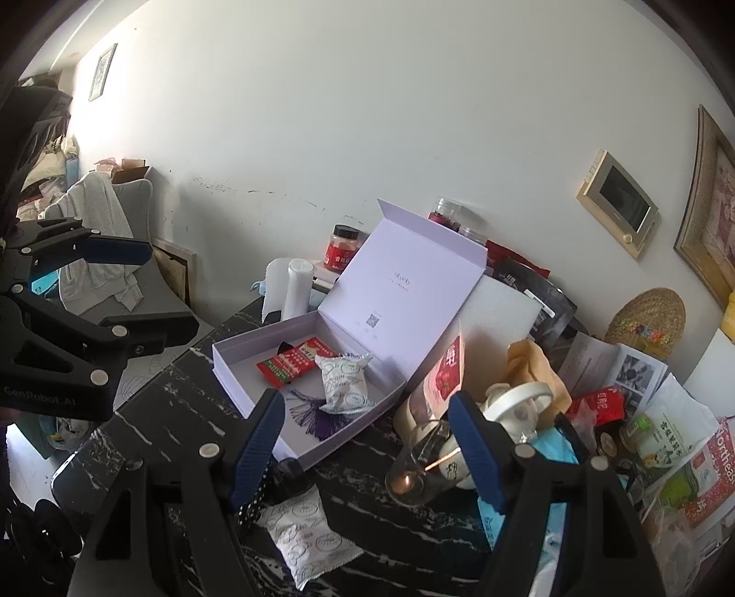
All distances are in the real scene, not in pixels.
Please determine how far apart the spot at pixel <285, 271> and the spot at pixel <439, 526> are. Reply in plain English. That's roughly 0.505 metres.
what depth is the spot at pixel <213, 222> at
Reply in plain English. It's about 0.812 metres away.
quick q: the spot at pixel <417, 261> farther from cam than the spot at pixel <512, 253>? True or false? False
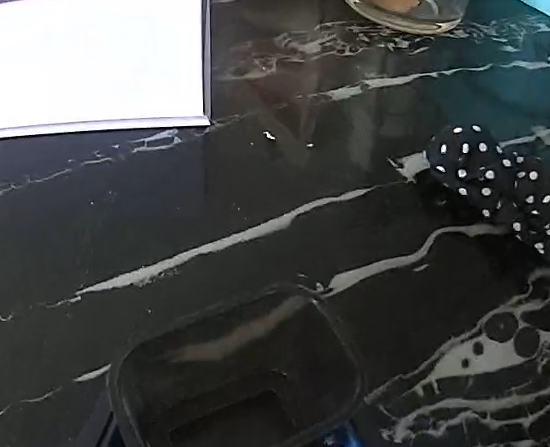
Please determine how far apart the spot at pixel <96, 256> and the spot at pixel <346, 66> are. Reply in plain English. That's roughly 0.147 metres.
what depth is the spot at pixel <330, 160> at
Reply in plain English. It's about 0.190 metres away.
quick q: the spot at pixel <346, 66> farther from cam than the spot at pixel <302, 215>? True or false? True
